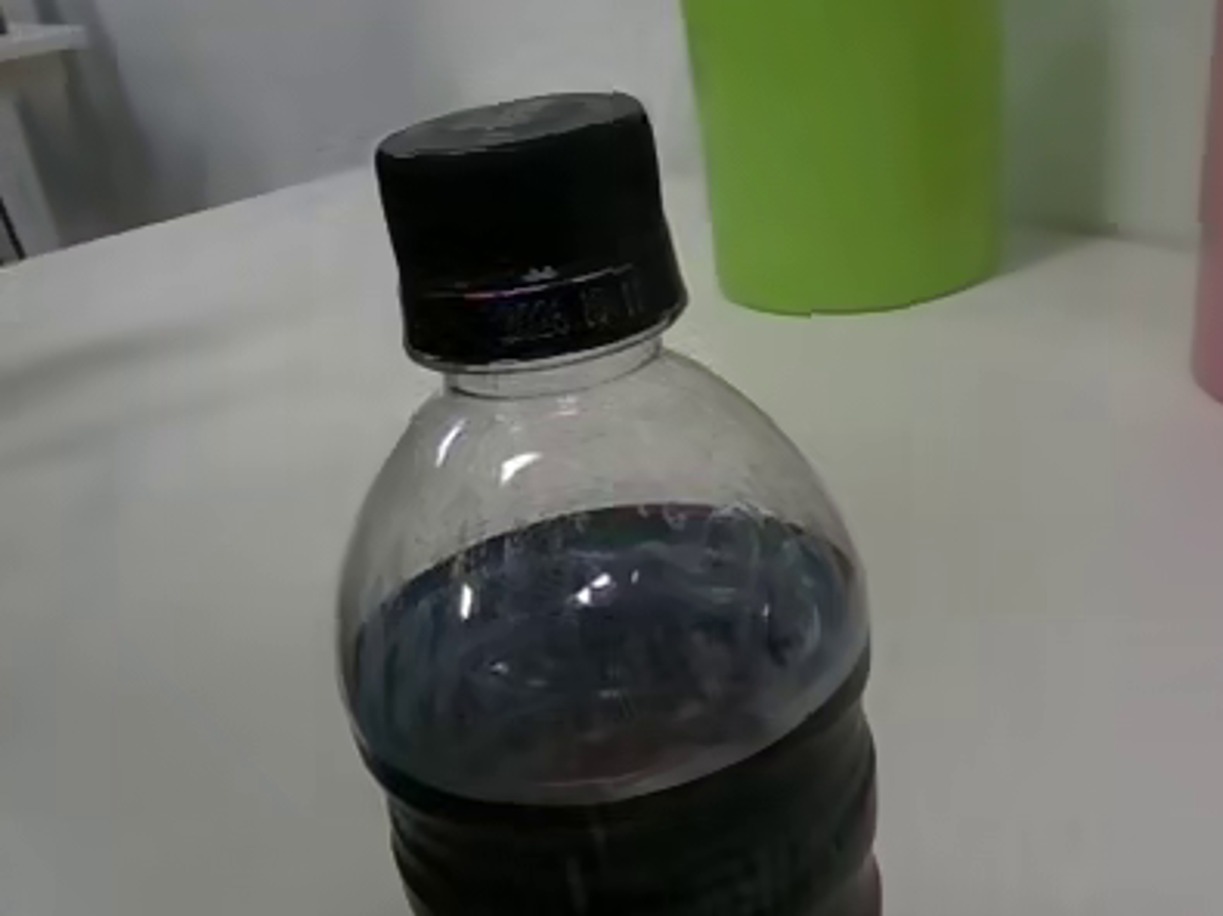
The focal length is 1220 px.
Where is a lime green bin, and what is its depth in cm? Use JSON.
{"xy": [840, 29], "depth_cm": 52.8}
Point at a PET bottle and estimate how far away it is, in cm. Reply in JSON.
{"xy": [623, 806], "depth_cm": 13.2}
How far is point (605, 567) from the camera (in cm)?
13.1
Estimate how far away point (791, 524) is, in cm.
14.1
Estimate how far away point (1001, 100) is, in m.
0.588
